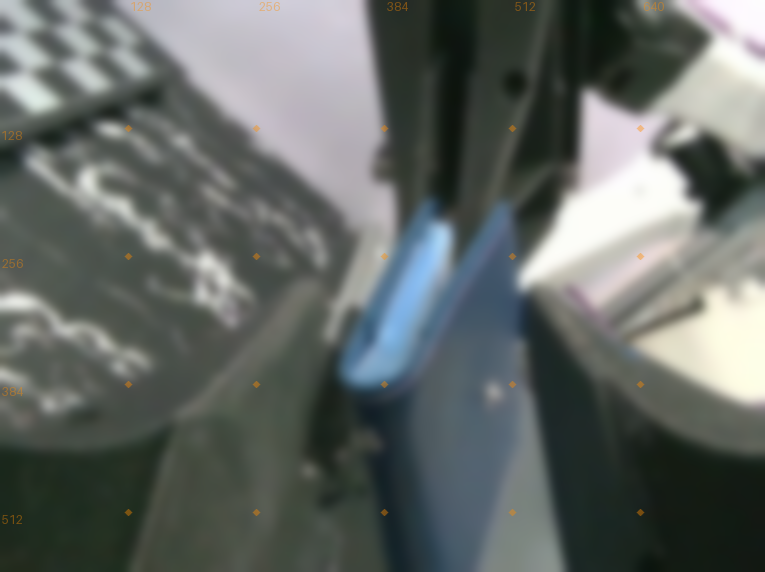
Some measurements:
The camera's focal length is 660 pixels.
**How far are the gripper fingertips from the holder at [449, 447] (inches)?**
1.4

